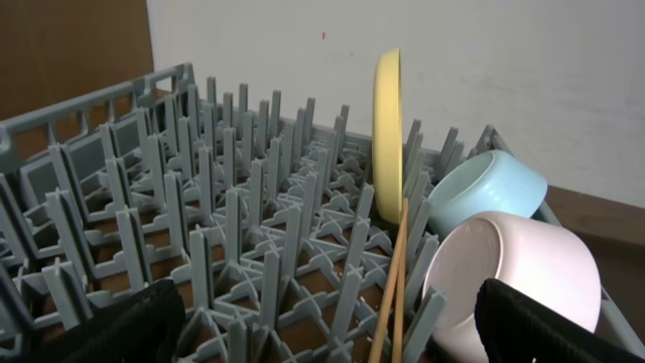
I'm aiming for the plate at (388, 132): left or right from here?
Right
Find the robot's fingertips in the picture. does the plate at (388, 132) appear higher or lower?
Higher
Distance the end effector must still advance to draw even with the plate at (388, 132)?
0.197 meters
